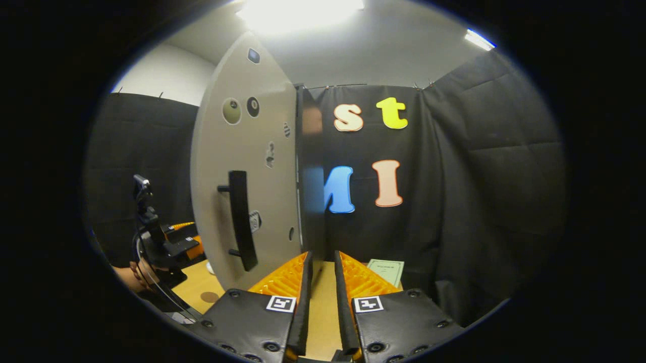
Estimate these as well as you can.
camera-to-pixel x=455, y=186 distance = 0.595 meters
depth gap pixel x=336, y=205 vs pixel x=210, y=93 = 0.758 meters
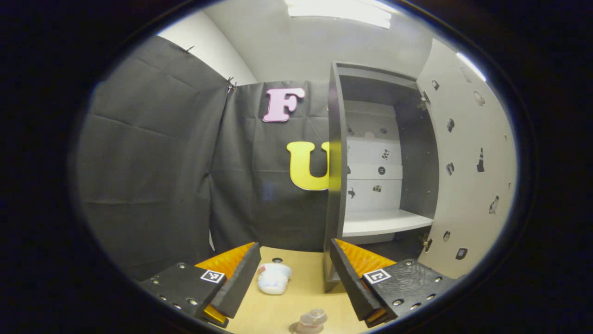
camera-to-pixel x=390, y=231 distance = 0.351 meters
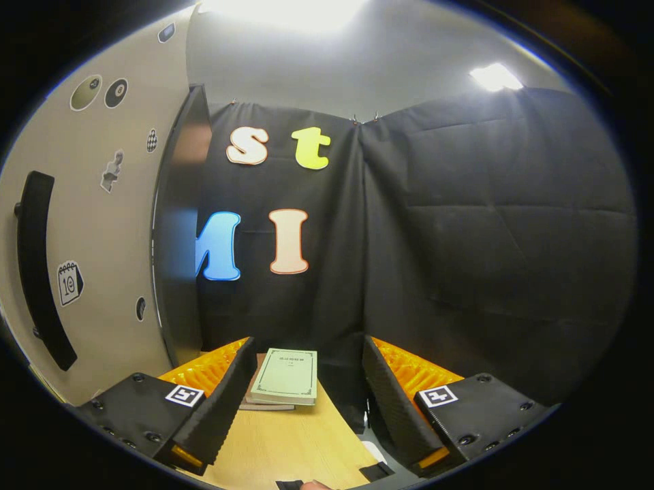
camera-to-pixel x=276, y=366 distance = 0.498 meters
